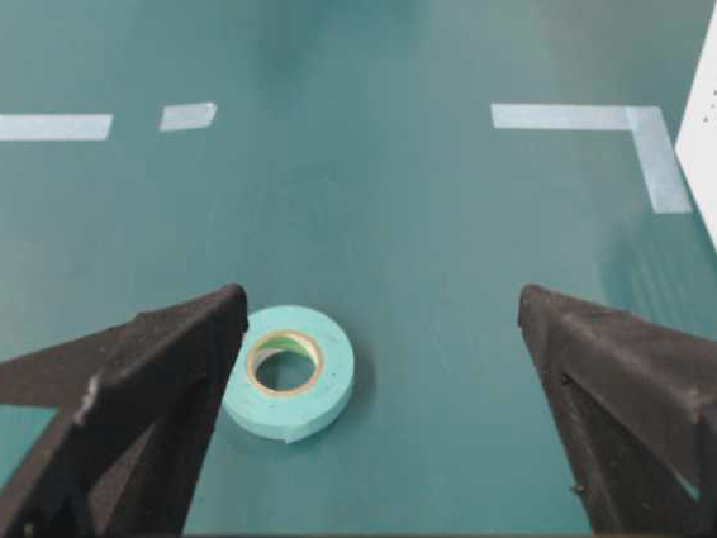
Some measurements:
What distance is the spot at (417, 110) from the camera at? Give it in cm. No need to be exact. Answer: Approximately 42 cm.
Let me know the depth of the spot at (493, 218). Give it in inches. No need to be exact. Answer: It's about 15 in away.
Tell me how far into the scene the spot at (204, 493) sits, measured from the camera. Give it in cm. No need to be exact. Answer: 30 cm, roughly.
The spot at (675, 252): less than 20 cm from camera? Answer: no
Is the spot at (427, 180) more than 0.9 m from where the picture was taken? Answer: no
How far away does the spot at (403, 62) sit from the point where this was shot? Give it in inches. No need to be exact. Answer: It's roughly 17 in from the lens.
